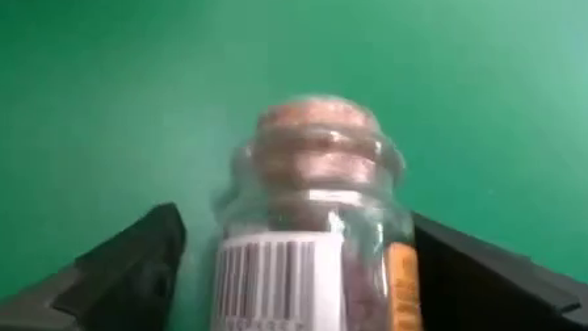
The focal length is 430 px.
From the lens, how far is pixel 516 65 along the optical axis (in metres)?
0.158

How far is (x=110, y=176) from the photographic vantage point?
0.107 metres

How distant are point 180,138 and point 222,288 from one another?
0.049 m

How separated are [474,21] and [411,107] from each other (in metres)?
0.050

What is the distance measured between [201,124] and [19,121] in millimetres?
48

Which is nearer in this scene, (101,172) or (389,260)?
(389,260)

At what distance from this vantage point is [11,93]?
0.351ft

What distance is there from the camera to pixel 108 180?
10.6 cm

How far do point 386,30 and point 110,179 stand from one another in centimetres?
10.3

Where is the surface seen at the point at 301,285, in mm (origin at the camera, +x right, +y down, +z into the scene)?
(1, 21, 76)

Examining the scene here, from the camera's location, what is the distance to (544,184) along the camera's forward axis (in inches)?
5.60

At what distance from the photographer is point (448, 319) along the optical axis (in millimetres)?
86

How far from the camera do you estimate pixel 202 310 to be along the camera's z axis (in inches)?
3.98

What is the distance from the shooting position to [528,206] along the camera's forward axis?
0.138 m

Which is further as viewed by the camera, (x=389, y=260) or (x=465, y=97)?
(x=465, y=97)

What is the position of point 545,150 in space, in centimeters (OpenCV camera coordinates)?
(8.3, -0.5, 14.7)

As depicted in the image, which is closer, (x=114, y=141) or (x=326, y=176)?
(x=326, y=176)
